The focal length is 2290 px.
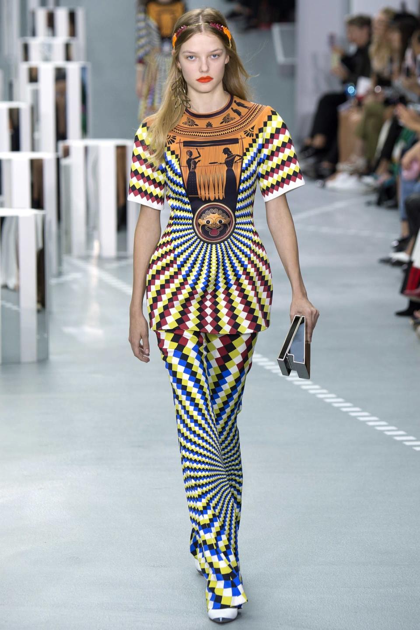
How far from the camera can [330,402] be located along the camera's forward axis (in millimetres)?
8367

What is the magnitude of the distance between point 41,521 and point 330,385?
3.03m

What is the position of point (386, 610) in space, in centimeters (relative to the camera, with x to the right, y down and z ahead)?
(38, 63, 490)

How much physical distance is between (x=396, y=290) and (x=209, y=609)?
8080 millimetres

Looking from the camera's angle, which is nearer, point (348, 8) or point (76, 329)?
point (76, 329)

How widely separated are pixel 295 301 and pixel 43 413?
338 centimetres

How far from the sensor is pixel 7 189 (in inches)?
502

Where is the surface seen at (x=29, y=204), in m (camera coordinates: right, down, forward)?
(-0.99, -0.61, 12.64)

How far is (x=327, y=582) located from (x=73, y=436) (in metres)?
2.43

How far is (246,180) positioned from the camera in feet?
15.8

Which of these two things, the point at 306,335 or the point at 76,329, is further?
the point at 76,329

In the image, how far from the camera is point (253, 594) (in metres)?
5.10

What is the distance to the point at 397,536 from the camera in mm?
5770

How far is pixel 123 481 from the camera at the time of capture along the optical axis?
21.6ft

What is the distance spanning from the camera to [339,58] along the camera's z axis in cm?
2580

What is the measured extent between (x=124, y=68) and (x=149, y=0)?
10654 mm

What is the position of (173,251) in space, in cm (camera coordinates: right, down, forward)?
(-8, -13, 485)

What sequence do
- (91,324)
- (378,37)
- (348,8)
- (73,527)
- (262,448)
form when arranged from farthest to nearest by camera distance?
(348,8), (378,37), (91,324), (262,448), (73,527)

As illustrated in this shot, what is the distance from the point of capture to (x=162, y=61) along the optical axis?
71.3 feet

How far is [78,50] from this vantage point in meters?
27.6

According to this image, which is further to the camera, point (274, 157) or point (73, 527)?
point (73, 527)

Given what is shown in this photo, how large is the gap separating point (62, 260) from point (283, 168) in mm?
9495

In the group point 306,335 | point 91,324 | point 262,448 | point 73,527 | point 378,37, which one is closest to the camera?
point 306,335
